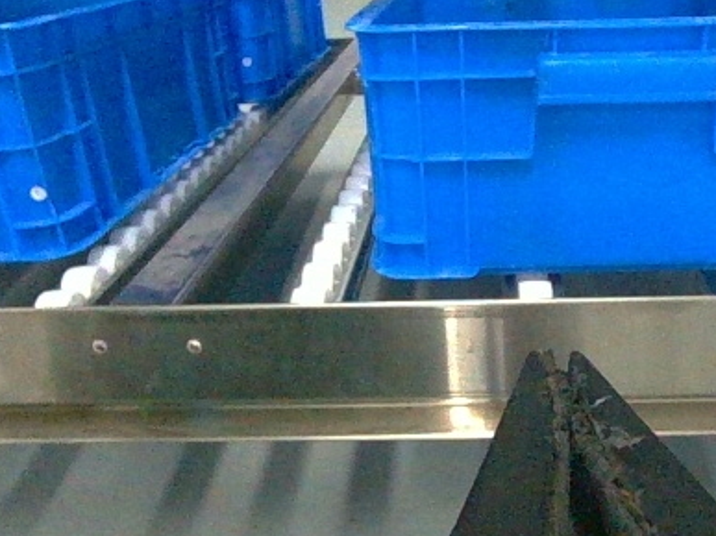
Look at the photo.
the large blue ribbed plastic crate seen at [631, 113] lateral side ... right
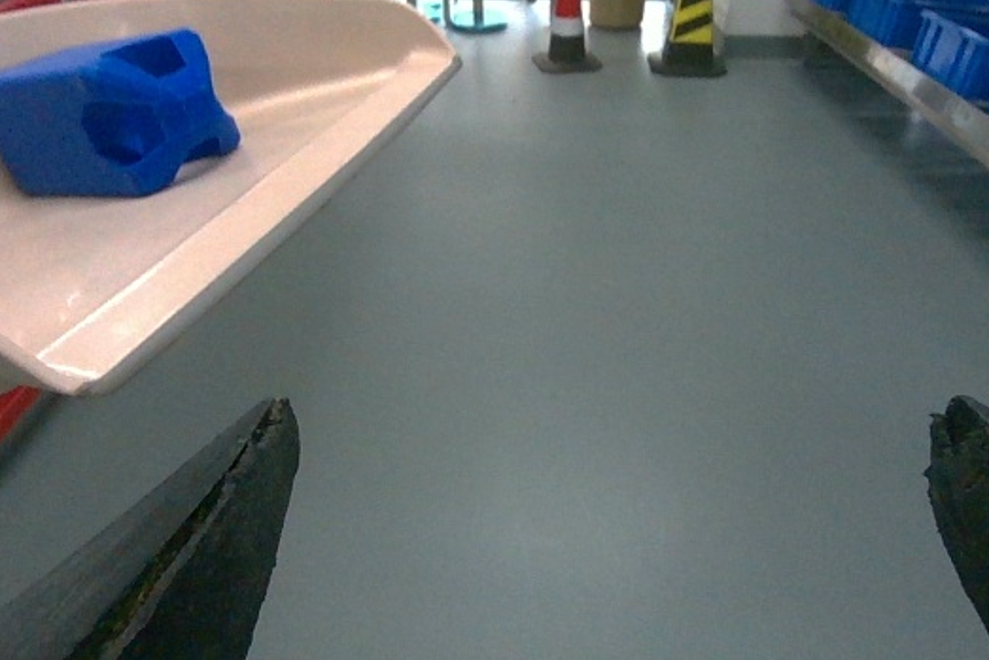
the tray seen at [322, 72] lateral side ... left
